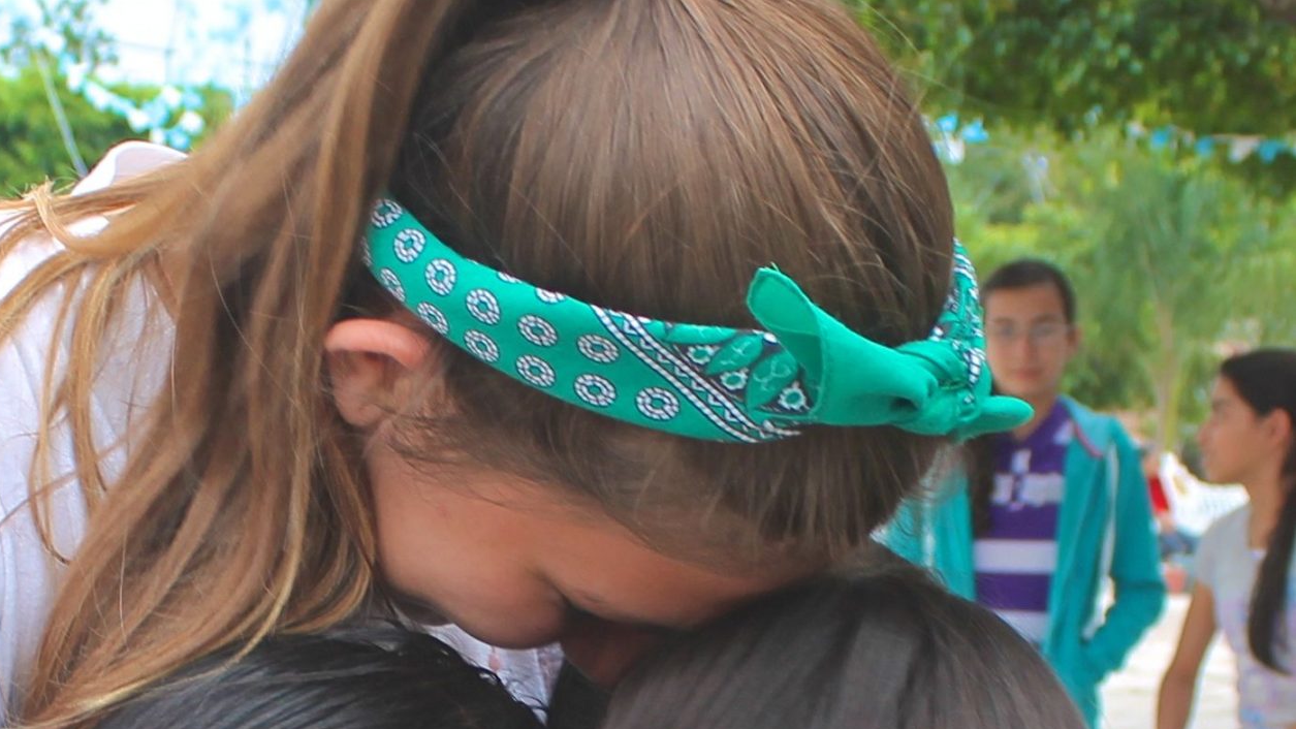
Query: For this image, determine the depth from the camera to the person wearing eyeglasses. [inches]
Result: 148.7in
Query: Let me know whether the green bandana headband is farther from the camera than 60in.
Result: Nope
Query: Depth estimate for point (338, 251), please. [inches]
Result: 45.6in
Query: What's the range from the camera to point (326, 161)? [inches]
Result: 45.1in
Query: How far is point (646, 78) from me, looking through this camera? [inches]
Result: 43.3in
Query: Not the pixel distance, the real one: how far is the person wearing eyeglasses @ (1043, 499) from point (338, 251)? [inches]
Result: 106.9in
